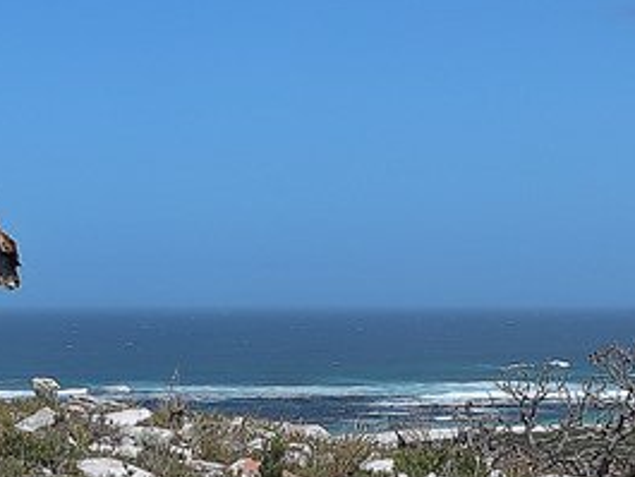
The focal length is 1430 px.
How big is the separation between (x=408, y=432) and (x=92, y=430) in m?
3.88

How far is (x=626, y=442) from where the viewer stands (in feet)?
53.8

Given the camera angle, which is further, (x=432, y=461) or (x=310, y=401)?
(x=310, y=401)

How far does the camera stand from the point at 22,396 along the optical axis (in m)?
18.5

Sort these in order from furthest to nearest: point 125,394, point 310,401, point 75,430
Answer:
point 310,401, point 125,394, point 75,430

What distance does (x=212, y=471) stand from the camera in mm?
12965

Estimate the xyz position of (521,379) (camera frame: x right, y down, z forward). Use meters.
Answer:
(2.46, 1.73, 17.74)

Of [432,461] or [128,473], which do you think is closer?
[128,473]

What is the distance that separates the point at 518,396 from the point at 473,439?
113 centimetres

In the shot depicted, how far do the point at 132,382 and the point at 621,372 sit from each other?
197 feet

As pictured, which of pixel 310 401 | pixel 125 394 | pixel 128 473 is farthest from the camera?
pixel 310 401

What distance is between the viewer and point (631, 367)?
16586 millimetres

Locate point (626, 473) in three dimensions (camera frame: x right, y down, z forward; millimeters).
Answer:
(3174, 2431, 15128)

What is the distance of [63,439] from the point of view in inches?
534

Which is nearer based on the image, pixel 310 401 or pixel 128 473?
pixel 128 473

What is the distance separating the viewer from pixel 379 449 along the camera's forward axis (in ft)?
50.2

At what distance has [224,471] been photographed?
1293 centimetres

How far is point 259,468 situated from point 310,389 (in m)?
49.5

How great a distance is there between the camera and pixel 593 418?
17950 mm

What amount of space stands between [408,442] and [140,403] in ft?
13.7

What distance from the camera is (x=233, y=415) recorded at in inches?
716

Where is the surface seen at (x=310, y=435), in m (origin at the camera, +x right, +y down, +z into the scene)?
(-0.08, 2.23, 16.25)

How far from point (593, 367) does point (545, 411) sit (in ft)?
7.34
